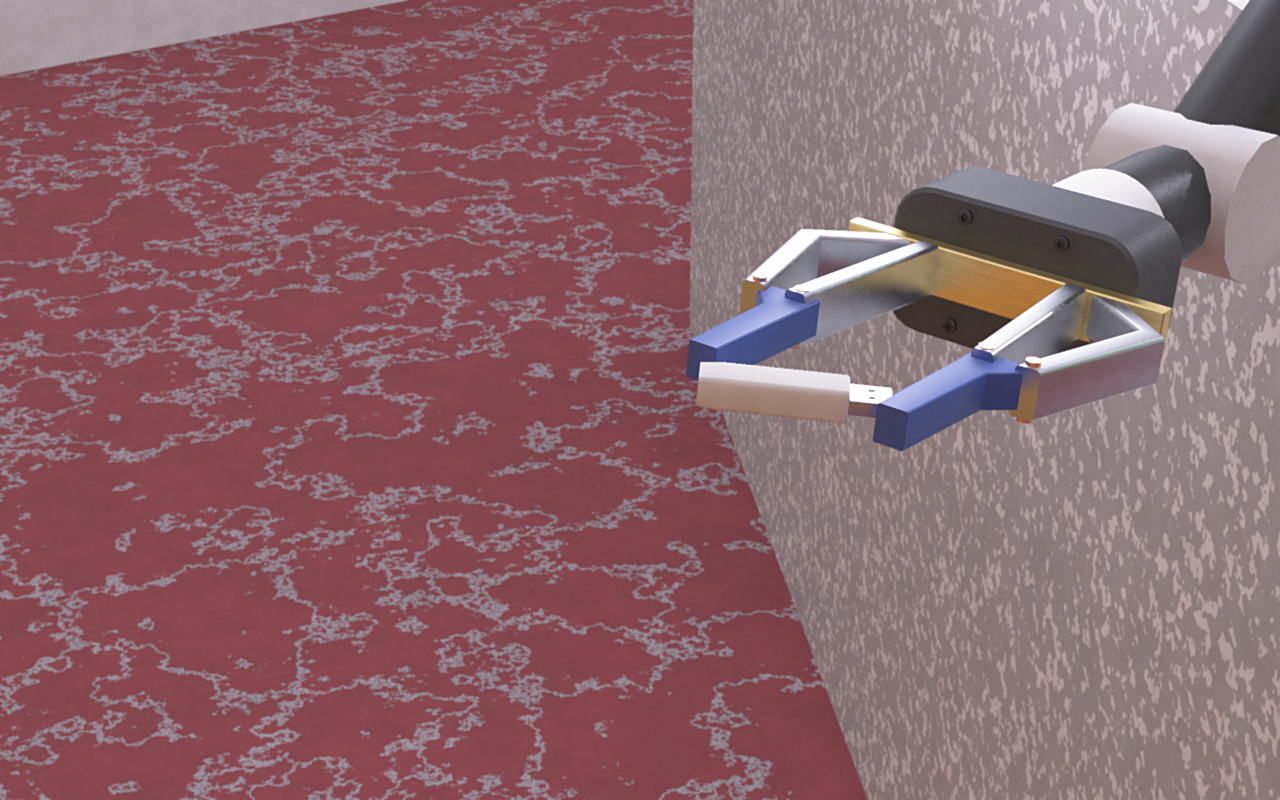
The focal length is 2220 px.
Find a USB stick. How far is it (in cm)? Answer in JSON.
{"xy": [785, 392], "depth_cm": 60.3}
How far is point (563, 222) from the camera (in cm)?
325.7
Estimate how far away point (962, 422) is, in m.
1.553
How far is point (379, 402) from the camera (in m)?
2.685
